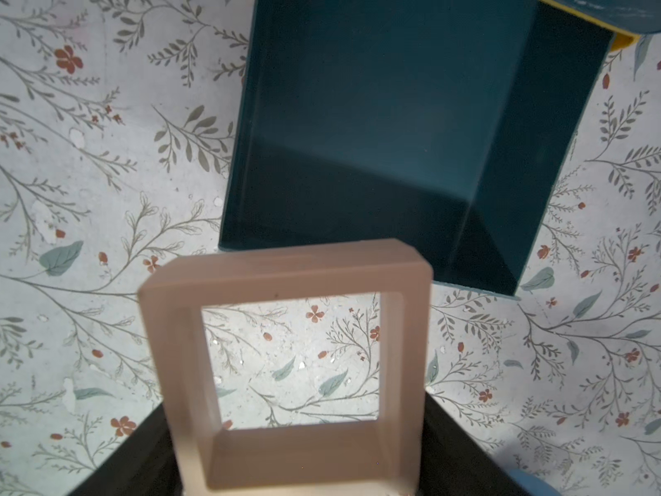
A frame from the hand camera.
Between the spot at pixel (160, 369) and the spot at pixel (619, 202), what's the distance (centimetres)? The distance separating the spot at pixel (160, 369) and the spot at pixel (619, 202) is roughly 35.0 cm.
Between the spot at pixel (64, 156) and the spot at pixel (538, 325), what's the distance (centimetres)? The distance separating the spot at pixel (64, 156) and the spot at pixel (538, 325) is roughly 39.7 cm.
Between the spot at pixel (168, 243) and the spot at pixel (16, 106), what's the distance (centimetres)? The distance separating the spot at pixel (168, 243) and the spot at pixel (16, 106) is roughly 11.7 cm.
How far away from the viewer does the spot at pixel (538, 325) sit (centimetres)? The estimated depth of the spot at pixel (538, 325) from the camera is 27.3 cm.
